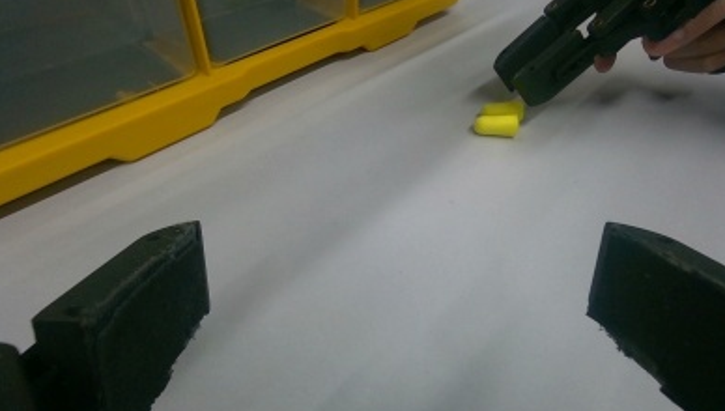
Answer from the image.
closer one? the surface at x=535, y=342 / the surface at x=114, y=99 Answer: surface at x=535, y=342
Find the distance between the surface at x=111, y=92 and the camera. Use centimetres. Just the number. Answer: 20.1
Say whether the surface at x=124, y=307 sits closer to the lens than the surface at x=567, y=77 does. Answer: yes
Can you tell how far the surface at x=292, y=299 is from the camera? Use centimetres. Just the number. Answer: 16.3
For this image, determine the depth of the surface at x=309, y=32. Use centimetres. Just the number. Answer: 27.6
